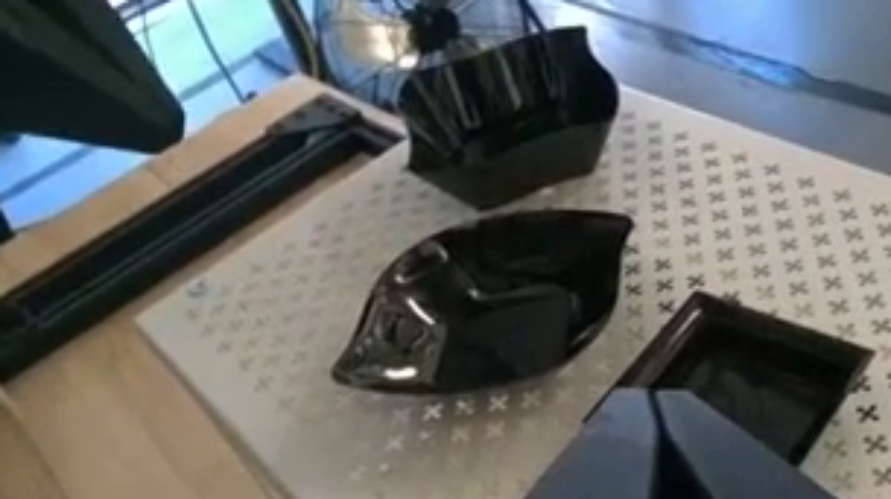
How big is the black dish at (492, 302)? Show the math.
True size ≈ 8.9 cm
Edges: (357, 328), (618, 276)
Size in pixels = √((618 - 357)² + (328 - 276)²) = 266 px
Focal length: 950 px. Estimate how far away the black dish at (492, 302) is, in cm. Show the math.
Distance from the camera = focal length · true size / size in pixels = 950 · 8.9 / 266 = 31.8 cm
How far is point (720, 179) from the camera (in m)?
0.371
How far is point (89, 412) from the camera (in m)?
0.591
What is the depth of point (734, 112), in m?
2.240
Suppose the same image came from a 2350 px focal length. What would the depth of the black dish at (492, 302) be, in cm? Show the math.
Distance from the camera = focal length · true size / size in pixels = 2350 · 8.9 / 266 = 78.6 cm
